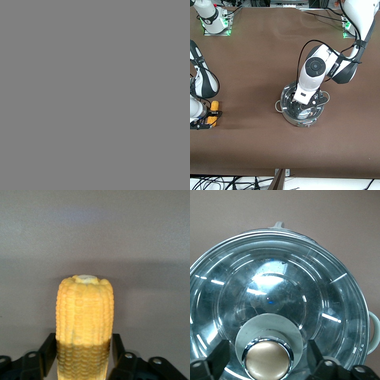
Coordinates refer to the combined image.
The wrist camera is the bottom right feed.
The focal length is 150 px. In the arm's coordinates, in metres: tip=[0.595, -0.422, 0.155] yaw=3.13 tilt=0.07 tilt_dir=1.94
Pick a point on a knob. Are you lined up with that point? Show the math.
Knob: pixel (268, 360)
Where the gripper would land: (268, 344)
Offset right in the picture: about 0.001 m
Offset up in the picture: about 0.005 m (as if seen from straight overhead; perspective puts the point's pixel below the landing spot)
Picture right, in the arm's axes = (cos(yaw), sin(yaw)) = (cos(3.13), sin(3.13)) = (-1.000, 0.012)
Picture up, in the arm's axes = (-sin(yaw), cos(yaw)) = (-0.012, -1.000)
Move = offset right * picture right + offset up * picture up = 0.001 * (-1.000, 0.012) + 0.005 * (-0.012, -1.000) = (-0.001, -0.005) m
New position = tip + move = (0.595, -0.422) + (-0.001, -0.005) = (0.594, -0.427) m
Distance to move = sqrt((-0.001)^2 + (-0.005)^2) = 0.005 m
Lined up (within 0.02 m)? 0.005 < 0.02, so yes
